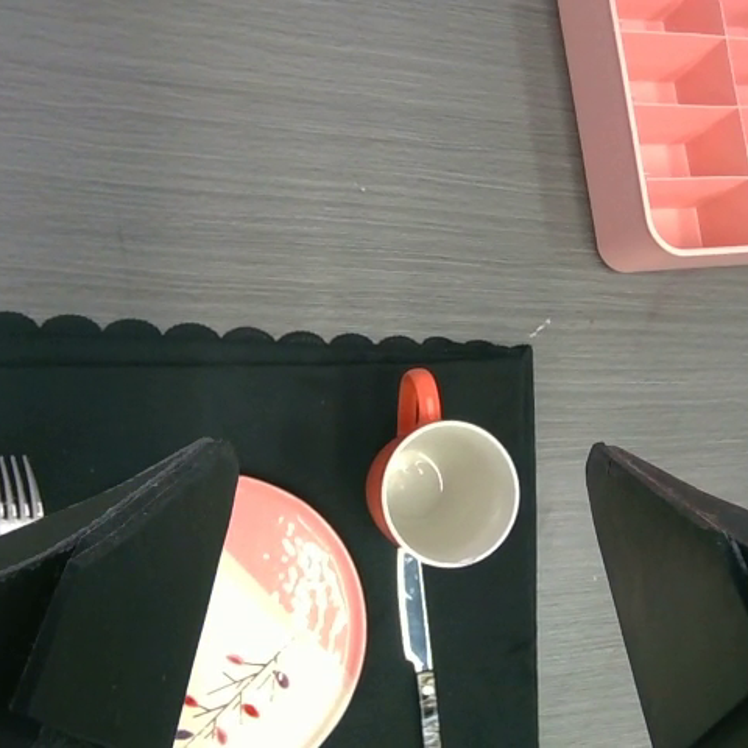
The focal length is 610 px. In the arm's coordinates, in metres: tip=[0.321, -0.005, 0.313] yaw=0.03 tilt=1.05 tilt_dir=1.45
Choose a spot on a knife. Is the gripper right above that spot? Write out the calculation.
Knife: at (413, 616)
Spot straight below the gripper: (307, 465)
Offset right in the picture: about 0.077 m
Offset up in the picture: about -0.106 m
Picture right, in the arm's axes = (cos(yaw), sin(yaw)) = (cos(0.03), sin(0.03)) = (1.000, 0.030)
Picture up, in the arm's axes = (-sin(yaw), cos(yaw)) = (-0.030, 1.000)
Move = offset right * picture right + offset up * picture up = 0.077 * (1.000, 0.030) + (-0.106) * (-0.030, 1.000) = (0.080, -0.104) m
New position = tip + move = (0.321, -0.005) + (0.080, -0.104) = (0.401, -0.109) m
Length of the move = sqrt(0.080^2 + (-0.104)^2) = 0.131 m
Lined up (within 0.02 m)? 0.131 >= 0.02, so no
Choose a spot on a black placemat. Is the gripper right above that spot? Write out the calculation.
Black placemat: at (95, 404)
Spot straight below the gripper: (307, 465)
Offset right in the picture: about -0.137 m
Offset up in the picture: about 0.039 m
Picture right, in the arm's axes = (cos(yaw), sin(yaw)) = (cos(0.03), sin(0.03)) = (1.000, 0.030)
Picture up, in the arm's axes = (-sin(yaw), cos(yaw)) = (-0.030, 1.000)
Move = offset right * picture right + offset up * picture up = -0.137 * (1.000, 0.030) + 0.039 * (-0.030, 1.000) = (-0.138, 0.035) m
New position = tip + move = (0.321, -0.005) + (-0.138, 0.035) = (0.183, 0.030) m
Length of the move = sqrt((-0.138)^2 + 0.035^2) = 0.142 m
Lined up (within 0.02 m)? 0.142 >= 0.02, so no
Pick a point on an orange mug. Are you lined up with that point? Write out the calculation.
Orange mug: at (444, 482)
Spot straight below the gripper: (307, 465)
Offset right in the picture: about 0.096 m
Offset up in the picture: about -0.012 m
Picture right, in the arm's axes = (cos(yaw), sin(yaw)) = (cos(0.03), sin(0.03)) = (1.000, 0.030)
Picture up, in the arm's axes = (-sin(yaw), cos(yaw)) = (-0.030, 1.000)
Move = offset right * picture right + offset up * picture up = 0.096 * (1.000, 0.030) + (-0.012) * (-0.030, 1.000) = (0.096, -0.009) m
New position = tip + move = (0.321, -0.005) + (0.096, -0.009) = (0.417, -0.014) m
Length of the move = sqrt(0.096^2 + (-0.009)^2) = 0.096 m
Lined up (within 0.02 m)? 0.096 >= 0.02, so no
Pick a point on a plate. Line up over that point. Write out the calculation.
Plate: at (278, 661)
Spot straight below the gripper: (307, 465)
Offset right in the picture: about -0.017 m
Offset up in the picture: about -0.129 m
Picture right, in the arm's axes = (cos(yaw), sin(yaw)) = (cos(0.03), sin(0.03)) = (1.000, 0.030)
Picture up, in the arm's axes = (-sin(yaw), cos(yaw)) = (-0.030, 1.000)
Move = offset right * picture right + offset up * picture up = -0.017 * (1.000, 0.030) + (-0.129) * (-0.030, 1.000) = (-0.013, -0.130) m
New position = tip + move = (0.321, -0.005) + (-0.013, -0.130) = (0.308, -0.135) m
Length of the move = sqrt((-0.013)^2 + (-0.130)^2) = 0.131 m
Lined up before the move (within 0.02 m)? 0.131 >= 0.02, so no
